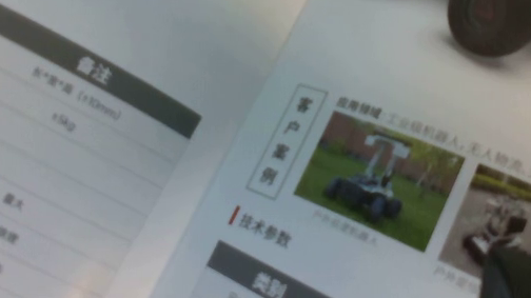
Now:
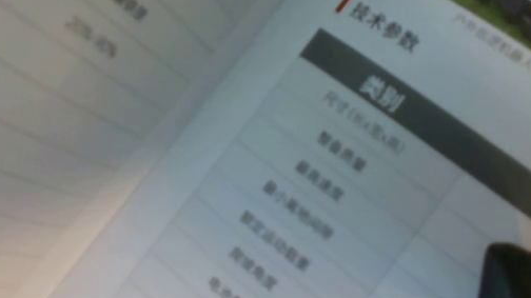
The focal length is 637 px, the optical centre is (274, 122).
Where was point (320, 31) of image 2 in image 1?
[219, 242]
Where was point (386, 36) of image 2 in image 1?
[266, 238]
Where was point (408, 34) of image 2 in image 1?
[282, 233]
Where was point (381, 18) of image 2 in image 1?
[262, 224]
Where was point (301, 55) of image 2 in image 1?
[208, 265]
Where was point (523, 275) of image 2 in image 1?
on the gripper
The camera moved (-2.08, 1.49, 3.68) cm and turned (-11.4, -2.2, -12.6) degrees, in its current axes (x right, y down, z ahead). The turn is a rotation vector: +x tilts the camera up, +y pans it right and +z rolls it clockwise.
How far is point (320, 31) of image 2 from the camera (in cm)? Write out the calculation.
Same point in image 1: (219, 242)
Lens distortion: small
Corrected for the turn = (219, 242) rotated by (11.4, 2.2, 12.6) degrees = (234, 103)
Shift in x = 234 - 320 = -86 px
Pixels from centre = 234 - 274 = -40 px
Depth = (focal length * move right - pixels from centre * move ahead) / shift = (637 * (-2.08) - (-40) * 3.68) / (-86) = (-1324.96 - (-147.2)) / (-86) = -1177.76 / (-86) = 13.7 cm
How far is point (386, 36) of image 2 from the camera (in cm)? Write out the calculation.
Same point in image 1: (266, 238)
Lens distortion: small
Corrected for the turn = (266, 238) rotated by (11.4, 2.2, 12.6) degrees = (279, 109)
Shift in x = 279 - 386 = -107 px
Pixels from centre = 279 - 274 = 5 px
Depth = (focal length * move right - pixels from centre * move ahead) / shift = (637 * (-2.08) - 5 * 3.68) / (-107) = (-1324.96 - 18.4) / (-107) = -1343.36 / (-107) = 12.6 cm
